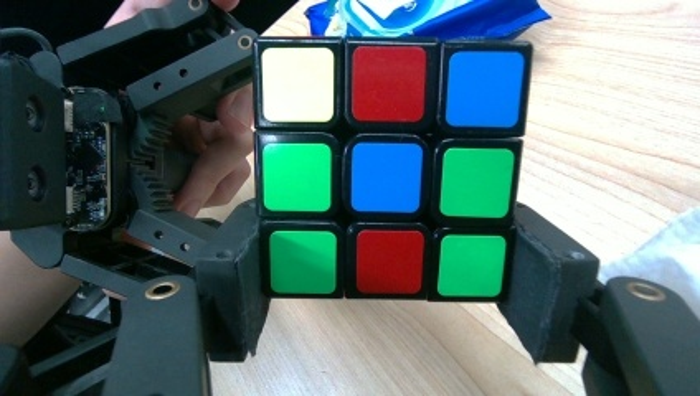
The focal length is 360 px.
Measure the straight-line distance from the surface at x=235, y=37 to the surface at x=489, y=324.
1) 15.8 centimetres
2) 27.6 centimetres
1
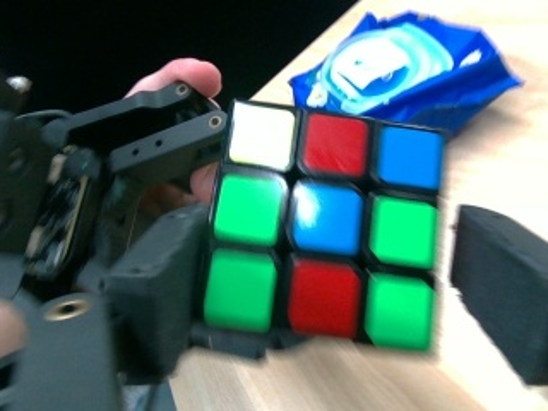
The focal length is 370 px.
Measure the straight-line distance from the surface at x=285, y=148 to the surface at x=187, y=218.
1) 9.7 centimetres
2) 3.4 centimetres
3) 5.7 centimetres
2
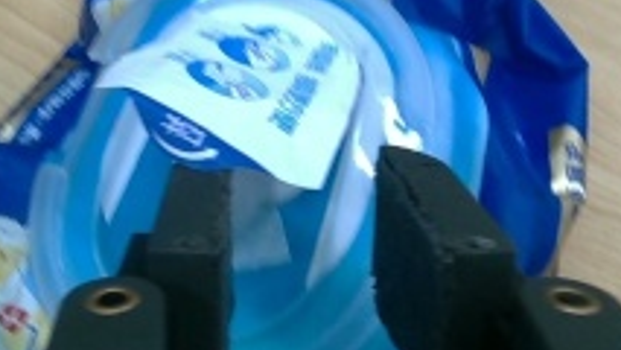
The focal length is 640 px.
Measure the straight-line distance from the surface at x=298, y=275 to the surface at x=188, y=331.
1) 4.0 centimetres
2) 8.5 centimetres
1
